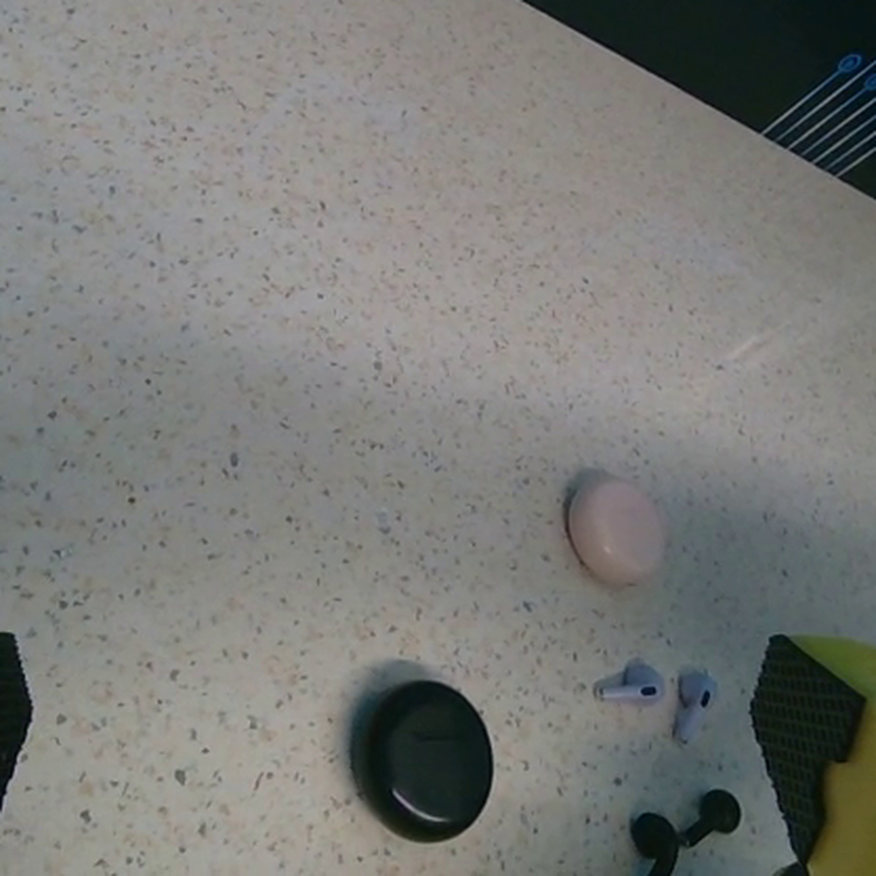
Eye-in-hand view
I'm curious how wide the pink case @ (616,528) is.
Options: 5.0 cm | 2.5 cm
5.0 cm

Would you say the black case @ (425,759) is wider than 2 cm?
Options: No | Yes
Yes

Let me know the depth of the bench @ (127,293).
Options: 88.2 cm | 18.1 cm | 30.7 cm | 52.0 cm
30.7 cm

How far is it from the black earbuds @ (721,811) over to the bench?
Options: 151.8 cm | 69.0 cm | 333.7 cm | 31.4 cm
31.4 cm

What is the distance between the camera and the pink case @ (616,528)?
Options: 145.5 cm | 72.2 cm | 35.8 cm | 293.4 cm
35.8 cm

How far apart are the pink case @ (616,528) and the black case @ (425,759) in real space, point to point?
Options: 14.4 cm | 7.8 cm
14.4 cm

